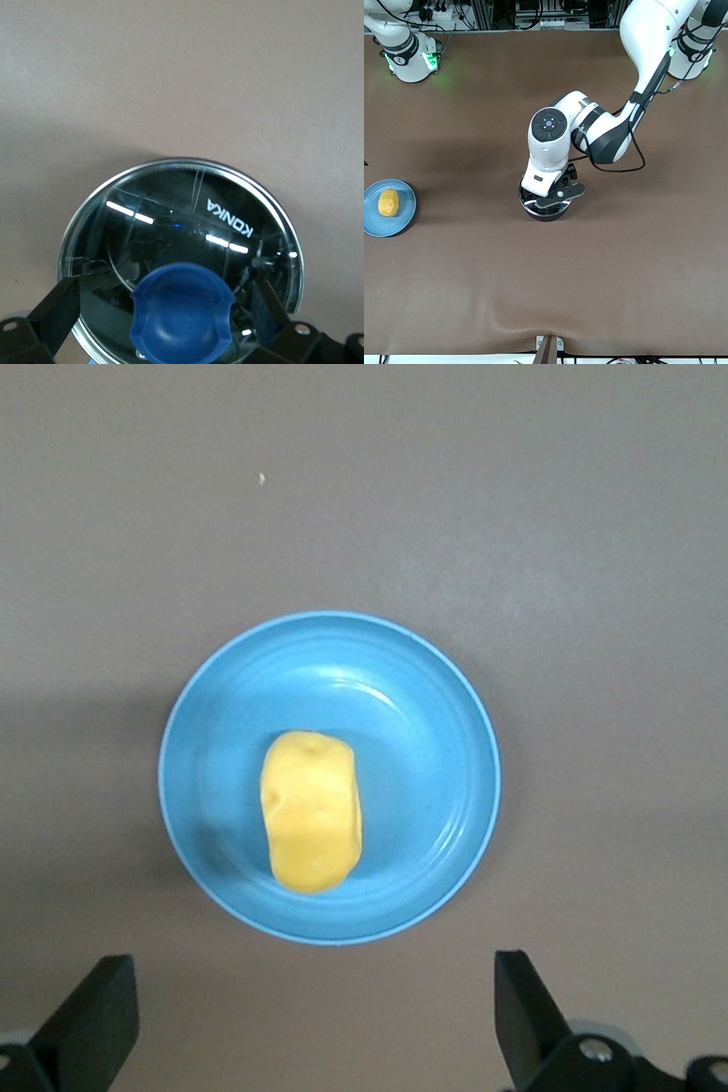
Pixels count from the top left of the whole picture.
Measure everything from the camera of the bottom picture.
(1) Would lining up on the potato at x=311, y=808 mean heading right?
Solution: No.
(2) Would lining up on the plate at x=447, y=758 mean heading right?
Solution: Yes.
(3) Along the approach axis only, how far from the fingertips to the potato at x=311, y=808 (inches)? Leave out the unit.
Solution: 6.5
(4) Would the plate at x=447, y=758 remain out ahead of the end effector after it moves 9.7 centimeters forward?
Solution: Yes.
